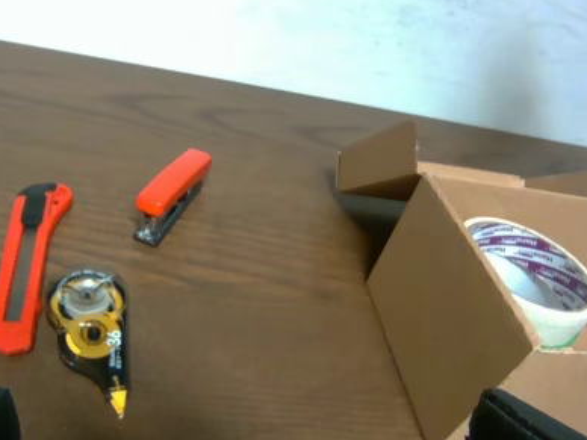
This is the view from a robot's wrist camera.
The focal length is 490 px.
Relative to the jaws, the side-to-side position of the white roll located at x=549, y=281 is 7.9 in to the right.
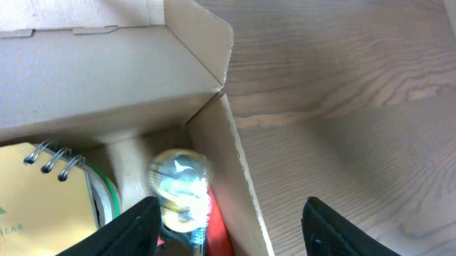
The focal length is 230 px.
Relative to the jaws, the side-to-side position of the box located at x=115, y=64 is 3.1 in to the left.
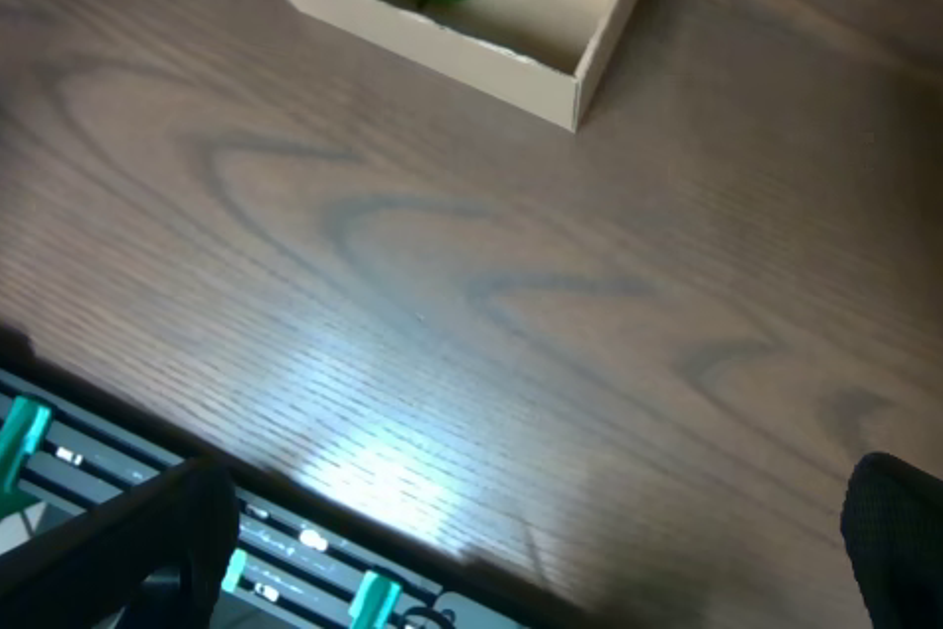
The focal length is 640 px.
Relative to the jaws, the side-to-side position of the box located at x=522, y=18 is 0.4 in to the left.
